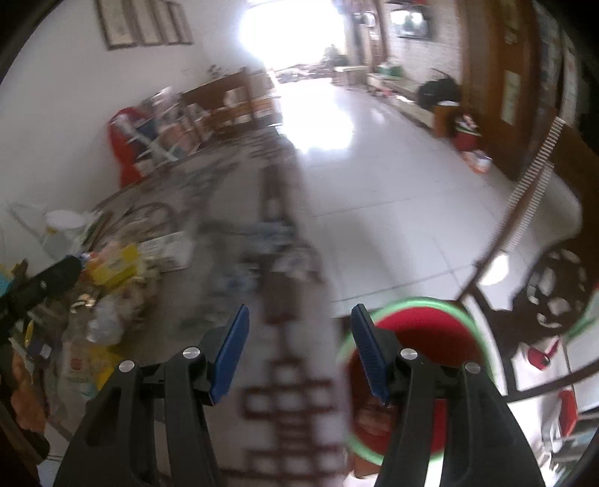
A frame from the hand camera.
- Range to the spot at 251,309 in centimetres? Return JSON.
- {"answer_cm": 27}
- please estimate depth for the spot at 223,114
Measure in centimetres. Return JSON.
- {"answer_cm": 103}
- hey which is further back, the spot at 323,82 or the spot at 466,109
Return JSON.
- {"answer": "spot at 323,82"}
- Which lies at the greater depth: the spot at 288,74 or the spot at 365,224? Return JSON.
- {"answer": "spot at 288,74"}
